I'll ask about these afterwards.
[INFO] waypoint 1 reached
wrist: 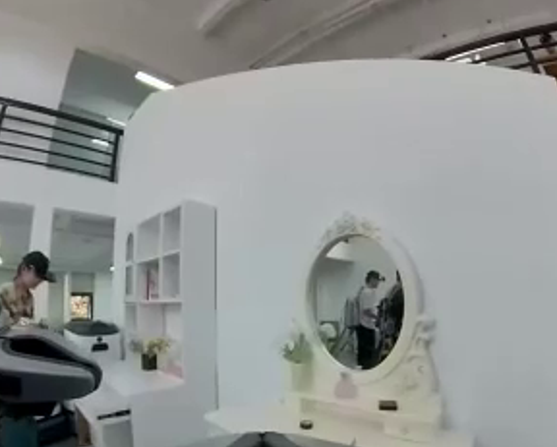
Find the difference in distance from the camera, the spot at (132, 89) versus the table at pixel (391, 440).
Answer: 3.69 meters
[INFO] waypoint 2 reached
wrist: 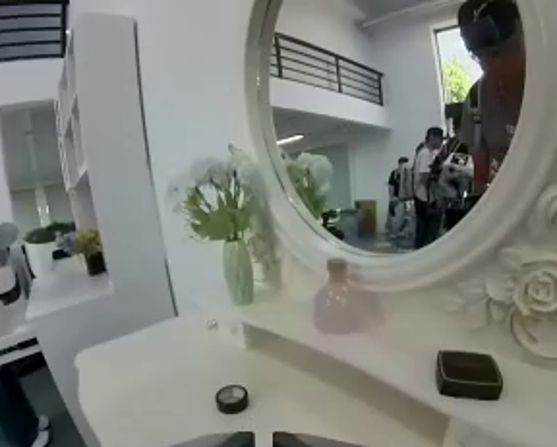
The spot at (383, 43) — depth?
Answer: 3.63 meters
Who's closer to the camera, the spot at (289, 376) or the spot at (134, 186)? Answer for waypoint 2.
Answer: the spot at (289, 376)
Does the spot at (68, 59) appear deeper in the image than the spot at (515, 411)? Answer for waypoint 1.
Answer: yes
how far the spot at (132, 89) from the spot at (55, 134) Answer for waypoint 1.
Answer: 1.76 meters
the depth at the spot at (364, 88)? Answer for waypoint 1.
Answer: 1.43 meters
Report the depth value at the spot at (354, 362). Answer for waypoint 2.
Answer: 0.33 meters
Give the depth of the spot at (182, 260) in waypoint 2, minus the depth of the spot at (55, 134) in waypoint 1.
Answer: -2.04 meters
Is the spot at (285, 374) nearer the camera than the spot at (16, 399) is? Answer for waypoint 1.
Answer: no
